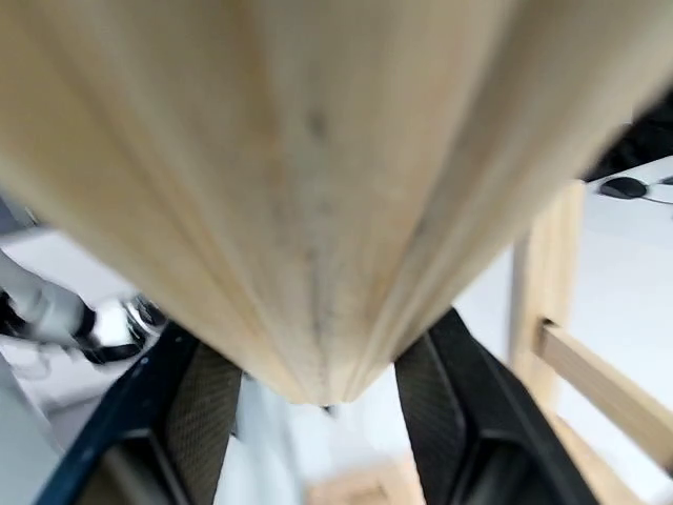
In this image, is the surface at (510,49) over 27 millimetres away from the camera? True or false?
True
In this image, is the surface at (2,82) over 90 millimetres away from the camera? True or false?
False
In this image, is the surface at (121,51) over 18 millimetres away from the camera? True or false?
True
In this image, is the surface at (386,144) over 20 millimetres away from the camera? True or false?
True
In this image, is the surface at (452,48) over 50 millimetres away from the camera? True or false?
False
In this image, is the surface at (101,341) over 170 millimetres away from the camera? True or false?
True
